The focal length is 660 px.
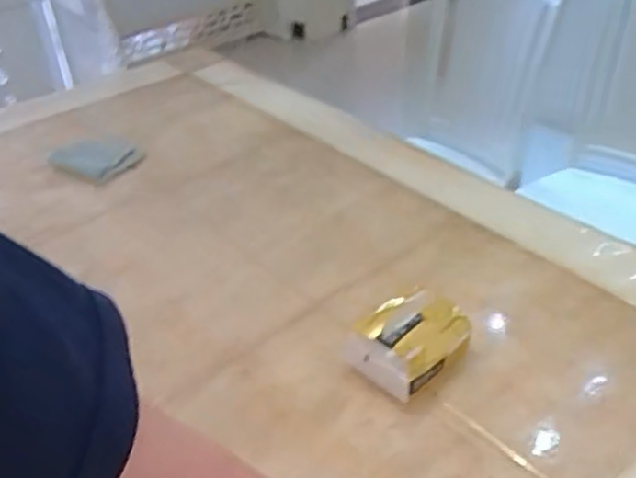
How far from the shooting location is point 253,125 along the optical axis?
1.403 metres

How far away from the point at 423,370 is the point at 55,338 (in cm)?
51.0

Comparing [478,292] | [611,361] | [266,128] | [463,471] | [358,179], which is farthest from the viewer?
[266,128]

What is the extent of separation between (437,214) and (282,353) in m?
0.376

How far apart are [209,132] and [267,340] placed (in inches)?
27.64

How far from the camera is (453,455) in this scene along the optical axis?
2.249ft

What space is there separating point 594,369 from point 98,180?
0.927 m

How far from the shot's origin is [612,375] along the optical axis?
77.5 centimetres

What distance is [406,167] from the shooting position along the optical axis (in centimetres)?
126.9

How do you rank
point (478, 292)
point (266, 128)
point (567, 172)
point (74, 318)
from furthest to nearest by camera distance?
point (567, 172), point (266, 128), point (478, 292), point (74, 318)

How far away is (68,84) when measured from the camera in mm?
2054

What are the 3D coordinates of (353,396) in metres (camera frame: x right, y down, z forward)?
(0.040, 0.180, 0.752)

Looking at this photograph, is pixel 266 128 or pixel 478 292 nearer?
pixel 478 292

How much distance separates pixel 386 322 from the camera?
2.509 feet

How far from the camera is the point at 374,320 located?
2.536 feet

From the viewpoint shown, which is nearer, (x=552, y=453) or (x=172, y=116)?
(x=552, y=453)

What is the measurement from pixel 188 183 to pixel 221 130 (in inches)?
8.62

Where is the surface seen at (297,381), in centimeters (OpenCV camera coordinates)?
(-2.5, 17.0, 78.4)

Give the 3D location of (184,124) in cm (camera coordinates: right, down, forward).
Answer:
(-29.4, -25.2, 144.7)

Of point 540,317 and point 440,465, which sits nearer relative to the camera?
point 440,465

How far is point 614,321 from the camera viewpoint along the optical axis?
84.3 cm

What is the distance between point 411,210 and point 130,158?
0.574 m

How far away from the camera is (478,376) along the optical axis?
0.792 m
